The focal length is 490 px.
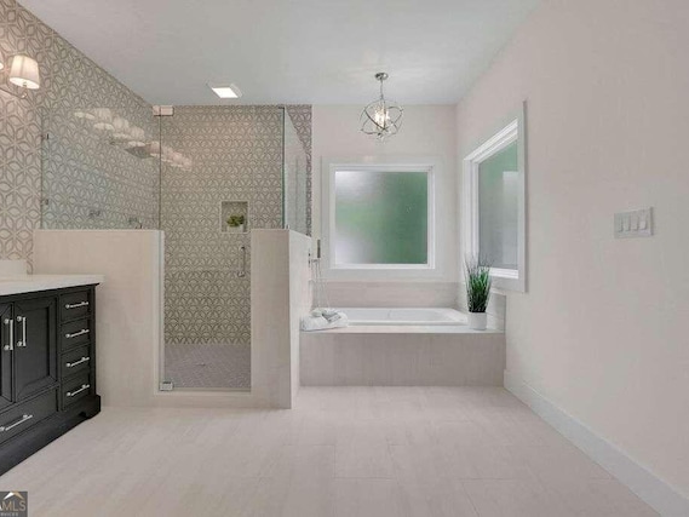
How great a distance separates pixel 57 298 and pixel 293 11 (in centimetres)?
224

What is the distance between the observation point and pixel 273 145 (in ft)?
12.2

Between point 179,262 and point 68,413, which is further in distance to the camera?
point 179,262

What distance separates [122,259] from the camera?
10.6 ft

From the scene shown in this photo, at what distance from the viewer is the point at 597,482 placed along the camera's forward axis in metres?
2.17

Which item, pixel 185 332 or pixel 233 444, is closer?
pixel 233 444

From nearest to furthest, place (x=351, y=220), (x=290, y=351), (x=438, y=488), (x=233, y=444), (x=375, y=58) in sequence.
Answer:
(x=438, y=488)
(x=233, y=444)
(x=290, y=351)
(x=375, y=58)
(x=351, y=220)

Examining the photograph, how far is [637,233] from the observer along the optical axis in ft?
6.86

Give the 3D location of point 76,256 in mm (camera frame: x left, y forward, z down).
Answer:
(1782, 3231, -16)

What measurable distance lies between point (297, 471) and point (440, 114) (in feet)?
12.9

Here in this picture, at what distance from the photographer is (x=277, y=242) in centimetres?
323

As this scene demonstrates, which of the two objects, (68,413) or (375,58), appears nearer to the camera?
(68,413)

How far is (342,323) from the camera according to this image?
153 inches

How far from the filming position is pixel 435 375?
3.73m

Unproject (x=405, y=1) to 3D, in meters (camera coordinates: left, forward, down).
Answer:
(-0.37, 3.01, -1.58)

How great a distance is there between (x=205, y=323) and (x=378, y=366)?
4.35 feet

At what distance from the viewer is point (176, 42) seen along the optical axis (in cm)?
355

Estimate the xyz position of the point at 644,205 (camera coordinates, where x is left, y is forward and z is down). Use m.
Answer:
(-1.25, 2.06, -0.22)

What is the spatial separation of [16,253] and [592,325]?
3.36 metres

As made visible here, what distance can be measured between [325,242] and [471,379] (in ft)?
6.76

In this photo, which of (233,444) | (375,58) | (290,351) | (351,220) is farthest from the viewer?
(351,220)

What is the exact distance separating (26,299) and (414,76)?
3343 millimetres

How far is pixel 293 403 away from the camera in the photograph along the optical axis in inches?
128
